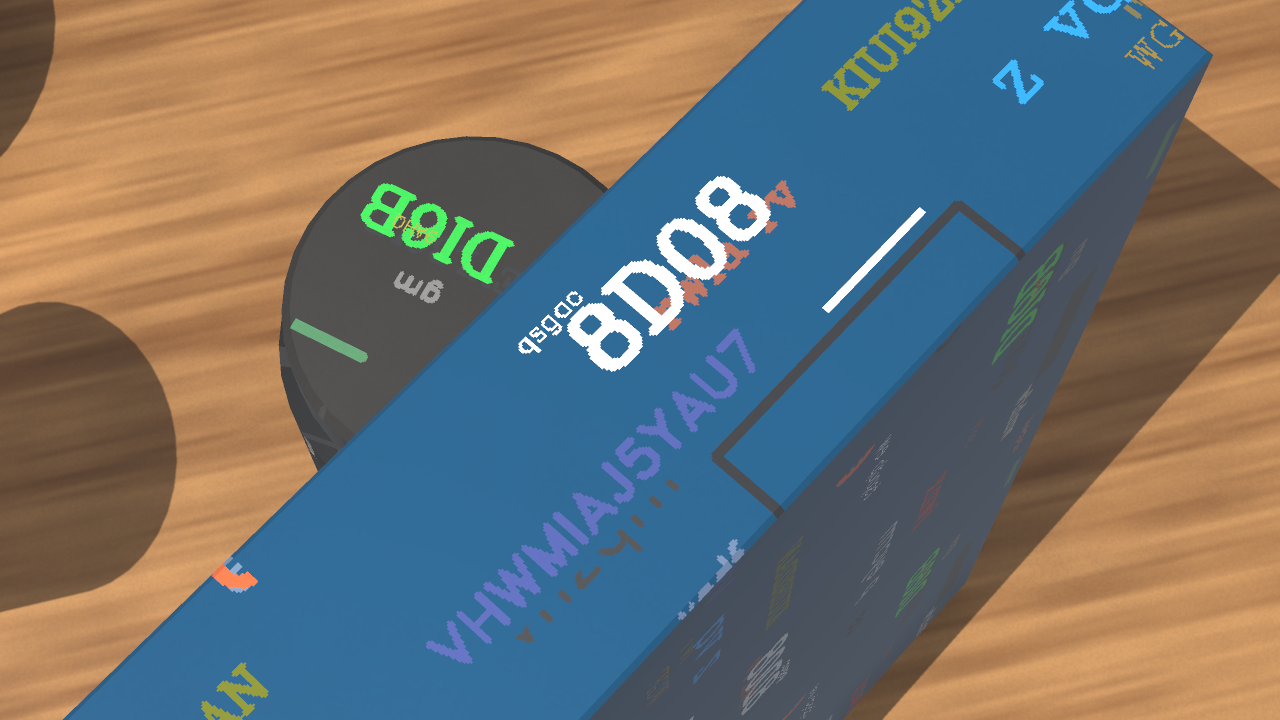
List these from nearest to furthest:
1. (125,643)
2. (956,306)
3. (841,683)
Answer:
(956,306) < (841,683) < (125,643)

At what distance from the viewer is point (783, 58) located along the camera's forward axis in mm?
311

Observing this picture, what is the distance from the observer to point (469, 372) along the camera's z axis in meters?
0.294

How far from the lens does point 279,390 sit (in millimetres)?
583

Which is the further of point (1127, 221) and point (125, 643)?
point (125, 643)

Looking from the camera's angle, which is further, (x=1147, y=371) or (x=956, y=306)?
(x=1147, y=371)

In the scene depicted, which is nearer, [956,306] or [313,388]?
[956,306]

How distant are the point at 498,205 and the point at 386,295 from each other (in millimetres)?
31

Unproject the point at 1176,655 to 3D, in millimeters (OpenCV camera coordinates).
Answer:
(135, 75, 554)

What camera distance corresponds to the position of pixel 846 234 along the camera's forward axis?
301mm

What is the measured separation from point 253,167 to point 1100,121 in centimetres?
34.6

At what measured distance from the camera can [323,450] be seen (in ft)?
1.532

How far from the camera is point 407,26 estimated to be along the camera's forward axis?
624mm

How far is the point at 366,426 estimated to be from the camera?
29.1cm

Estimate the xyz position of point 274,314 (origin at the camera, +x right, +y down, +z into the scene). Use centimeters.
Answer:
(-9.8, -1.2, 59.1)

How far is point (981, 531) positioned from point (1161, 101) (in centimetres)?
21.1

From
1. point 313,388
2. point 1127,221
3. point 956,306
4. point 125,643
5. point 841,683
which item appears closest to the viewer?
point 956,306

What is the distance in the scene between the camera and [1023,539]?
566mm

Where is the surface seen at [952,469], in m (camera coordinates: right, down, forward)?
(0.056, 0.020, 0.392)

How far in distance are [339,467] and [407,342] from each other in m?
0.168

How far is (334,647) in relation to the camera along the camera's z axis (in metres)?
0.280

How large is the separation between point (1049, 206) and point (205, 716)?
0.132 metres

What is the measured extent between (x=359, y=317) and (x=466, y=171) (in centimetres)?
4.0
